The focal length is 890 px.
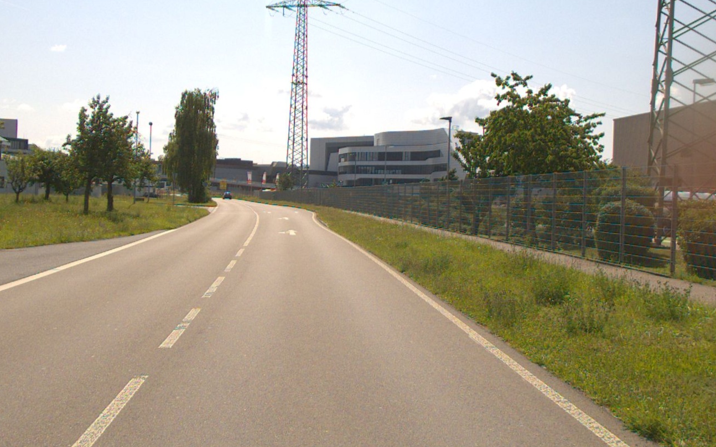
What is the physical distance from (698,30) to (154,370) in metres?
34.2

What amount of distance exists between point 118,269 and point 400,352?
34.5 ft

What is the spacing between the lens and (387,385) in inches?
289

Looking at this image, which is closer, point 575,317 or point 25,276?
point 575,317

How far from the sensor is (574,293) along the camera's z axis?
12519 mm

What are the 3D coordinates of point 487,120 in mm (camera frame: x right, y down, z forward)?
(5624, -4255, 38861)

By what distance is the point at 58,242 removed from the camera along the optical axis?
27.2 metres

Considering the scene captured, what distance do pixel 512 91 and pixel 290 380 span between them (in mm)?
26567

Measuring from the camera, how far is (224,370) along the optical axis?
7872 millimetres

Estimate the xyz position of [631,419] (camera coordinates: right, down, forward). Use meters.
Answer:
(1.89, 1.29, 6.31)

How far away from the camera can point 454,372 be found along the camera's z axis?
7.93 meters

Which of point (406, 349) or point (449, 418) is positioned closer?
point (449, 418)

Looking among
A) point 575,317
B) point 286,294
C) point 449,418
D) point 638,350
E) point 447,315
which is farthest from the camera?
point 286,294

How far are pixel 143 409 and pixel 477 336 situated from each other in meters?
4.56

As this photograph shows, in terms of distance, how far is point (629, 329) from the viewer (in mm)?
10020

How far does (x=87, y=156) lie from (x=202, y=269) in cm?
2784

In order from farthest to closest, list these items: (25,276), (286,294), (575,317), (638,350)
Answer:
1. (25,276)
2. (286,294)
3. (575,317)
4. (638,350)

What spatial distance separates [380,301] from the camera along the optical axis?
13.0m

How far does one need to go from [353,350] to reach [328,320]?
2110 mm

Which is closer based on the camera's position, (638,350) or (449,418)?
(449,418)

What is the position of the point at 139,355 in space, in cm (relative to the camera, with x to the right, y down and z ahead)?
(-209, 120, 851)

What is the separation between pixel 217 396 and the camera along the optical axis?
22.3ft

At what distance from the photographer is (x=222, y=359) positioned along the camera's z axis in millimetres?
8351
